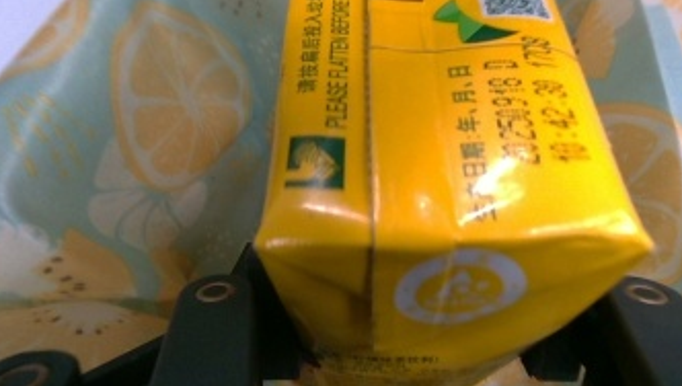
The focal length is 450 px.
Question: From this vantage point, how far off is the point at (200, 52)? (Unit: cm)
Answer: 12.2 cm

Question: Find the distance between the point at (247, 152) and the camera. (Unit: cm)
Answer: 14.8 cm

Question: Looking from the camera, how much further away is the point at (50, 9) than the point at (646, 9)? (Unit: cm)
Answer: 6.8 cm

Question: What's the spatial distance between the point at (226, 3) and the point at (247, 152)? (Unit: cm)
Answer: 4.7 cm

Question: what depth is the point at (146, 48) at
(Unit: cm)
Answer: 10.9 cm

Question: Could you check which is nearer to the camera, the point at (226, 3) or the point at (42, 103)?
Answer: The point at (42, 103)

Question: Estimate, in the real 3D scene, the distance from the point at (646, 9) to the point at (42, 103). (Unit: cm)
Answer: 13.1 cm

